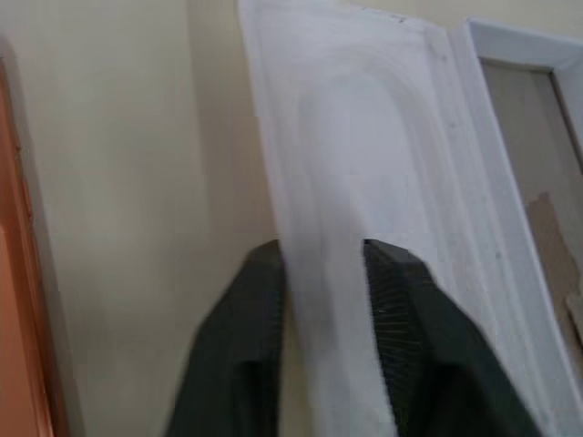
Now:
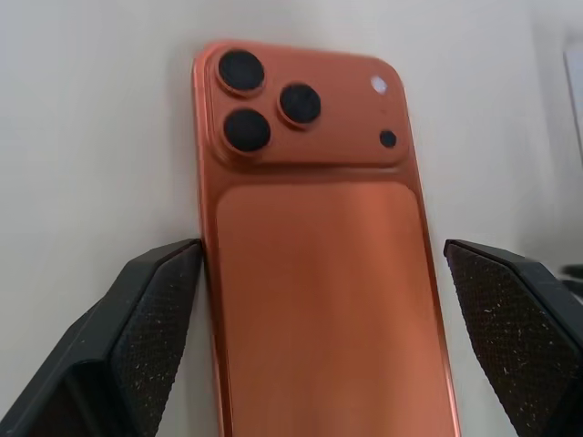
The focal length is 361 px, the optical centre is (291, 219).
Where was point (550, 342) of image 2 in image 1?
on the gripper
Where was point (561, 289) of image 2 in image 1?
on the gripper
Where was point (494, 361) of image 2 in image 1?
on the gripper
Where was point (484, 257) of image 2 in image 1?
on the gripper
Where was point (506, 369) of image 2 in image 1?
on the gripper
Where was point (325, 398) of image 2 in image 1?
out of view
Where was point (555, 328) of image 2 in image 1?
on the gripper
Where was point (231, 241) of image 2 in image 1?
out of view
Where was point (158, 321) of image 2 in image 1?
on the gripper
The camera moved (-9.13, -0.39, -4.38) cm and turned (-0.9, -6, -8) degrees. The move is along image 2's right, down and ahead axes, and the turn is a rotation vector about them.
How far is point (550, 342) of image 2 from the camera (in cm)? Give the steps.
Match in image 1: it moves with the camera, so can't triangulate
Depth by eye ≈ 6.0 cm
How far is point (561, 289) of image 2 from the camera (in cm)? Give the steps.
Match in image 1: it moves with the camera, so can't triangulate
Depth by eye ≈ 6.7 cm
